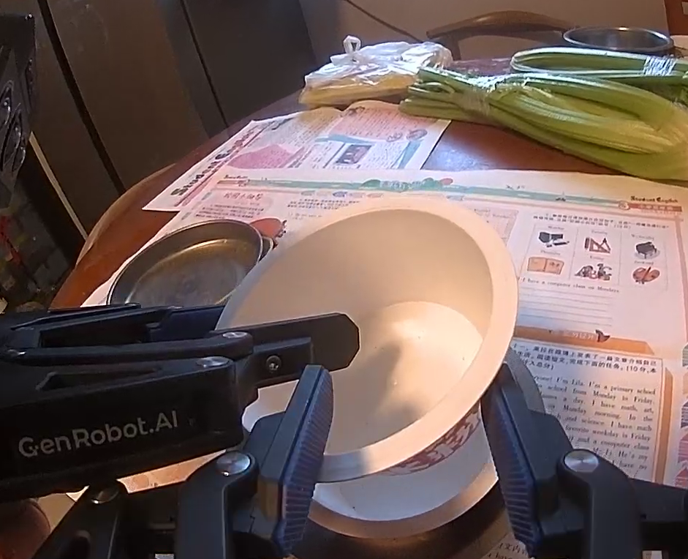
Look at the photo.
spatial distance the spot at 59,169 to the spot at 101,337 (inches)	68
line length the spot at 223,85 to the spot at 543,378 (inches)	44
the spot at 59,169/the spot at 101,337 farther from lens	spot at 59,169
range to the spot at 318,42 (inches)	57
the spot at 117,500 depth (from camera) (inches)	3
